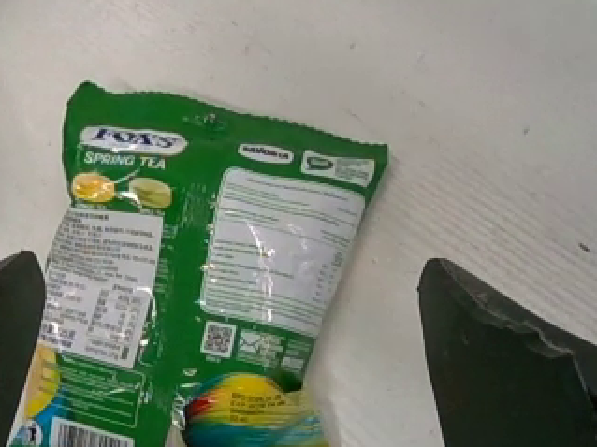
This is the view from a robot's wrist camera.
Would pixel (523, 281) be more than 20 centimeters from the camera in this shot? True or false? true
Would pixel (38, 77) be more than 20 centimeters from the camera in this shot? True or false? true
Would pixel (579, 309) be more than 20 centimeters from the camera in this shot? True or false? true
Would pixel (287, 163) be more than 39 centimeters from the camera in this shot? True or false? false
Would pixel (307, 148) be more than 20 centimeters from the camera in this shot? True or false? true
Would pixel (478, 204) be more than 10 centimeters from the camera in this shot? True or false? true
